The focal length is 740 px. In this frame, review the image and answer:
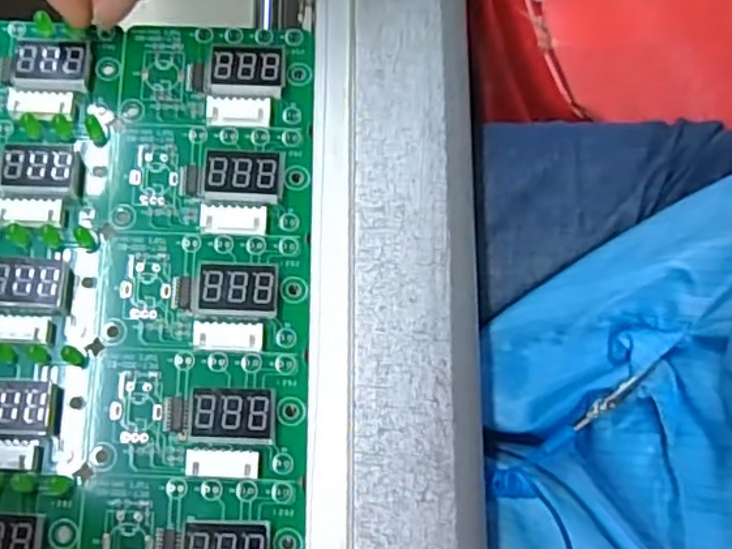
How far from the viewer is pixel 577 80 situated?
0.619 meters

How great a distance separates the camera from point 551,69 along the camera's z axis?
62.5 cm

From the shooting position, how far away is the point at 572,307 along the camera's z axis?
0.387 m

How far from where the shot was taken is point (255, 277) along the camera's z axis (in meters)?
0.214

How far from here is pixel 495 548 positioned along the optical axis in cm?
37.2

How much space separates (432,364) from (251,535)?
6.8 cm

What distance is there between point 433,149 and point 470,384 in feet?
0.233

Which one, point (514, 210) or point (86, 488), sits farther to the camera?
point (514, 210)

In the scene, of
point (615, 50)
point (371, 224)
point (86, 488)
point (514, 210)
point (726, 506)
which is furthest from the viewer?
point (615, 50)

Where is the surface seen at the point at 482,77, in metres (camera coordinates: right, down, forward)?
(0.100, -0.177, 0.708)

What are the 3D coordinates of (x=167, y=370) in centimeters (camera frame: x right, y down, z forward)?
(-5.8, 2.8, 20.9)

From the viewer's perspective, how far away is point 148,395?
0.676 ft

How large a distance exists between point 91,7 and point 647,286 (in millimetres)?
277

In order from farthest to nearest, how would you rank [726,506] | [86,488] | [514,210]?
1. [514,210]
2. [726,506]
3. [86,488]

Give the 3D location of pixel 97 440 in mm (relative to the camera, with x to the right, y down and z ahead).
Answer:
(-76, 47, 200)

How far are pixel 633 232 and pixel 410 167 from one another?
0.200m

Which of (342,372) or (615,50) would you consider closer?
(342,372)

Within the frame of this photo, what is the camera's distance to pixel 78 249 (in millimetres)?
217

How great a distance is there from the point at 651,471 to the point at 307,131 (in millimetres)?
228

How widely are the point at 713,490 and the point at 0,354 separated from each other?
0.935 ft

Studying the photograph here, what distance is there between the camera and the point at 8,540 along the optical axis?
0.181 metres

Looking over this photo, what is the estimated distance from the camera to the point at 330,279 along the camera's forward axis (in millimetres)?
217

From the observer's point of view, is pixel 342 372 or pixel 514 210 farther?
pixel 514 210
